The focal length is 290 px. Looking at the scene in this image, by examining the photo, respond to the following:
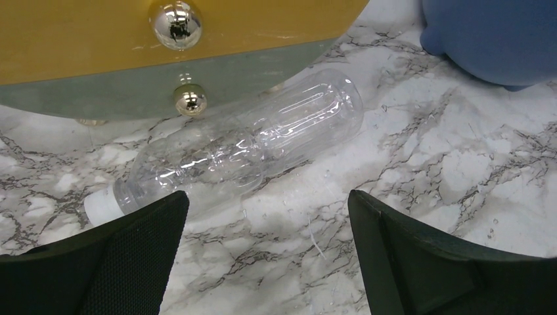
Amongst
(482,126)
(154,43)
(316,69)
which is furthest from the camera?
(482,126)

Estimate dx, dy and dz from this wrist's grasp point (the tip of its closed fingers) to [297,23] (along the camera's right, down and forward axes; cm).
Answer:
(1.7, -9.8, 1.6)

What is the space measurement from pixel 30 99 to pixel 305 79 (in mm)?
215

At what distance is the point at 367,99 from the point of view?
0.980ft

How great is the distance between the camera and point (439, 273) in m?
0.068

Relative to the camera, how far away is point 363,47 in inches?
12.38

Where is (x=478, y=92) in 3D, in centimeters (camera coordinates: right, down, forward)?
(23.5, -8.2, 33.5)

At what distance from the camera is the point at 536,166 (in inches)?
12.85

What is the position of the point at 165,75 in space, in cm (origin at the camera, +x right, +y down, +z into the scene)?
(-7.0, -5.2, 17.1)

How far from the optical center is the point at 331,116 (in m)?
0.284

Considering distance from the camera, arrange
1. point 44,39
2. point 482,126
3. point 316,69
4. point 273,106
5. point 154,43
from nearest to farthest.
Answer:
1. point 44,39
2. point 154,43
3. point 273,106
4. point 316,69
5. point 482,126

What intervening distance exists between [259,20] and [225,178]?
13.7 cm

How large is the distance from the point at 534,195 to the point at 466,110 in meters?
0.121

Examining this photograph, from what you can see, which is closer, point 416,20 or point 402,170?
point 402,170

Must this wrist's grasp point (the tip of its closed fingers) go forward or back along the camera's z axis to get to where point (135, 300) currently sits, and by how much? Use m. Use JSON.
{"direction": "back", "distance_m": 0.054}

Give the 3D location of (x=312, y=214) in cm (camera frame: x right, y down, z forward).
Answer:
(2.9, 4.8, 25.6)

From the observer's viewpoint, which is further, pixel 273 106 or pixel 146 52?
pixel 273 106

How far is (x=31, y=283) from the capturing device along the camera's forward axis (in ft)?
0.181

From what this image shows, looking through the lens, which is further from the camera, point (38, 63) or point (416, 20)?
point (416, 20)

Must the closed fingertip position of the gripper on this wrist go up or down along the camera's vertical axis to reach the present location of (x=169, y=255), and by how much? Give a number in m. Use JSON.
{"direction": "down", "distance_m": 0.023}

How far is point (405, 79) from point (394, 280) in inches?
10.93

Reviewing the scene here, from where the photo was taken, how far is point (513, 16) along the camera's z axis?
0.243 metres

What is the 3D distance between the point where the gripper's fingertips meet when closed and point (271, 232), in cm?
10.4

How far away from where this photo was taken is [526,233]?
301 mm

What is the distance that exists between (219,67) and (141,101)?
0.059m

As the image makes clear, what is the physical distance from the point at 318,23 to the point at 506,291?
162 mm

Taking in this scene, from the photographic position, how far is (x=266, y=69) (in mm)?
204
